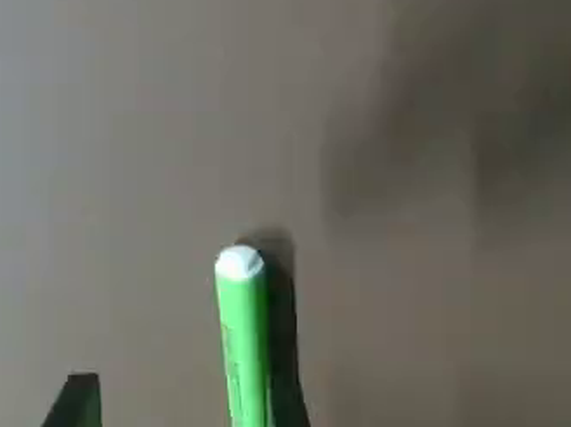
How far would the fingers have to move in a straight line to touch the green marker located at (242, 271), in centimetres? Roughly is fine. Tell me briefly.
6 cm from the fingertips.
